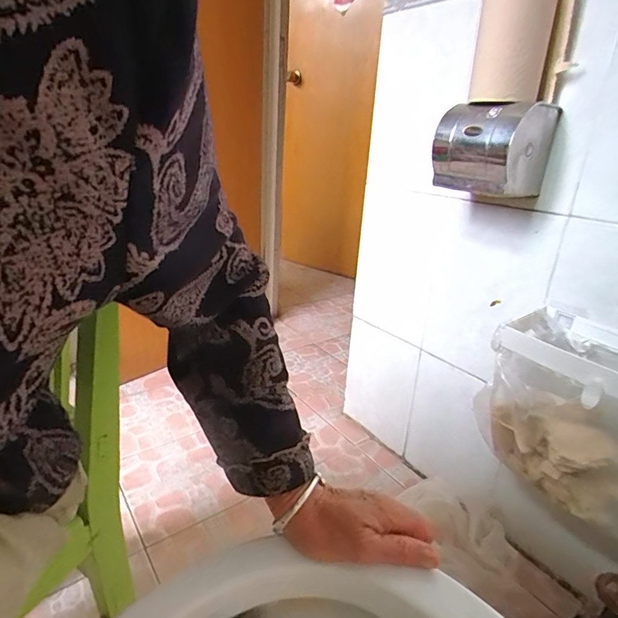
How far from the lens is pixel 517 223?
2.230 feet

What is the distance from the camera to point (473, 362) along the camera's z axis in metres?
0.773

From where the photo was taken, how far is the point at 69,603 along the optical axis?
0.644 meters

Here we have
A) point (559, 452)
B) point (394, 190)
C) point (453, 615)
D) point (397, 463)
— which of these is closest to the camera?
point (453, 615)

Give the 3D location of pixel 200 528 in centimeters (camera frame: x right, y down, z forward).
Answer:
(-19.9, 40.1, 77.4)

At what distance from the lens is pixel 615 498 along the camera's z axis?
532 millimetres

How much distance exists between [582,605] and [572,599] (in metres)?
0.015

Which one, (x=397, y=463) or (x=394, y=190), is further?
(x=397, y=463)

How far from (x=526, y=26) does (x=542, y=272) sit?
341 mm

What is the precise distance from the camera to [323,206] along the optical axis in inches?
79.15

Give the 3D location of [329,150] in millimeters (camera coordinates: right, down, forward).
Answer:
(94, -720, 1921)

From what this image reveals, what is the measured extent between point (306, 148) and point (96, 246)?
197.3 cm

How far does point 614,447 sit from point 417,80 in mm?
659

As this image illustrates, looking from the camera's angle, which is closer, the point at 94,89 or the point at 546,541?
the point at 94,89

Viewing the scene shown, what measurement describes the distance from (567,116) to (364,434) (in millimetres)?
759

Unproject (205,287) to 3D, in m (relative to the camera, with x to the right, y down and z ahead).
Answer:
(-0.083, -0.017, 0.340)

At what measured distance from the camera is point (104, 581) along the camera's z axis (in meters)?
0.493

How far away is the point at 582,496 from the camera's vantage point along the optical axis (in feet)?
1.854

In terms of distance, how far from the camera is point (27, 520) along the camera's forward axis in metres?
0.293

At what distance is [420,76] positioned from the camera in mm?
751

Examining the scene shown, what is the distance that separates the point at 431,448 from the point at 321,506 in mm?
616

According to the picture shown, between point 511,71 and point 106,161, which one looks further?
point 511,71

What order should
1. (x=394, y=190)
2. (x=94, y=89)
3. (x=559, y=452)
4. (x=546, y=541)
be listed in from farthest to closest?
(x=394, y=190) → (x=546, y=541) → (x=559, y=452) → (x=94, y=89)
